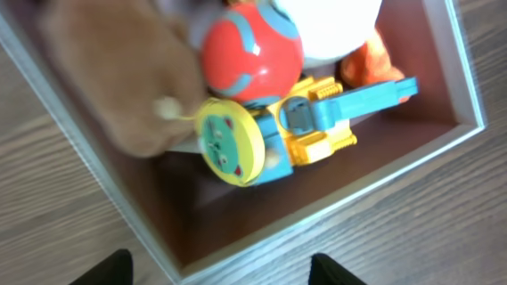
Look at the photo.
width across the red ball seen at (252, 50): 53 mm
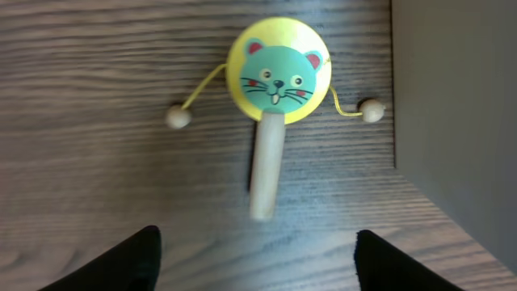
width across the white stick seen at (270, 137): 14 mm
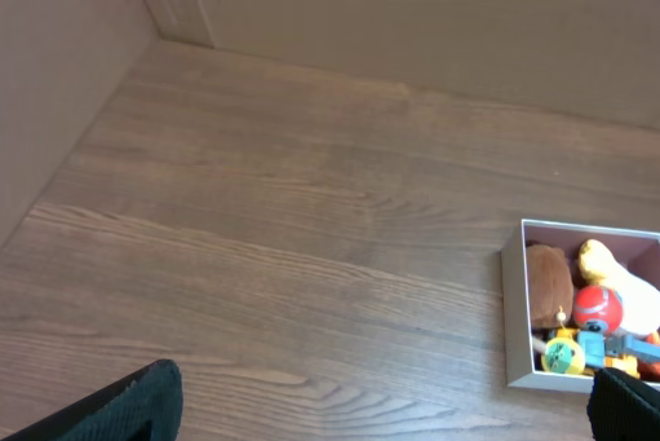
width across the brown toy seen at (549, 272): 53 mm
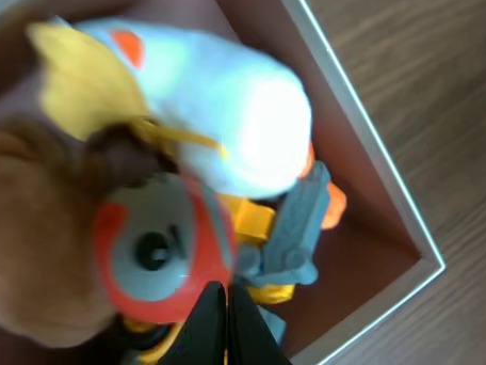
width across the white duck plush seen at (208, 98): 56 mm
